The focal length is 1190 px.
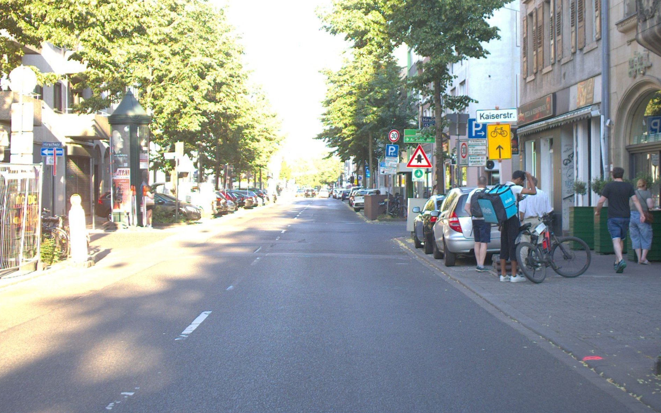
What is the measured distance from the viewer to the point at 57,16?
942 inches

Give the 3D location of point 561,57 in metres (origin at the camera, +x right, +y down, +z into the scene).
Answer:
(7.08, -4.53, 36.65)

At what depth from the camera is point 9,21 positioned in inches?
1050

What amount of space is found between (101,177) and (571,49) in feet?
116

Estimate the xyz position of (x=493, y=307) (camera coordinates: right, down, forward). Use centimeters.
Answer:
(220, 136, 1611)

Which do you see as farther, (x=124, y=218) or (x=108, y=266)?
(x=124, y=218)

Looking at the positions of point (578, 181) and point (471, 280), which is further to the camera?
point (578, 181)

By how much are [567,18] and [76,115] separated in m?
30.0

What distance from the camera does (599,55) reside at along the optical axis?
30720 mm

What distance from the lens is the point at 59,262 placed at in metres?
24.7

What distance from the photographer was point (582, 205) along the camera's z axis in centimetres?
3400

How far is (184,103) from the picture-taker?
4840 centimetres

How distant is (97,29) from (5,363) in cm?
1485

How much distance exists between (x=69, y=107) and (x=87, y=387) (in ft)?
162

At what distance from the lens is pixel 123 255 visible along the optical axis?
2848cm

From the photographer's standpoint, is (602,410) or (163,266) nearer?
(602,410)

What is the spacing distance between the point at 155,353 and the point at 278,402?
2.87 metres

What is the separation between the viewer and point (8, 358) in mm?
10909

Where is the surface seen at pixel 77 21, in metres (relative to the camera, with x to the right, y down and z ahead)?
(-5.09, -3.70, 24.04)

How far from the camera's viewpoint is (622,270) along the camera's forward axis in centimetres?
2143

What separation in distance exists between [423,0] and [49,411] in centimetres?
2623

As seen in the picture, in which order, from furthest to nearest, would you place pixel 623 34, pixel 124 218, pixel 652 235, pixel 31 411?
pixel 124 218 > pixel 623 34 > pixel 652 235 > pixel 31 411

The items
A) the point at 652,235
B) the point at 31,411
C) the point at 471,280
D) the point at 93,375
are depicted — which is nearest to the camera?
the point at 31,411
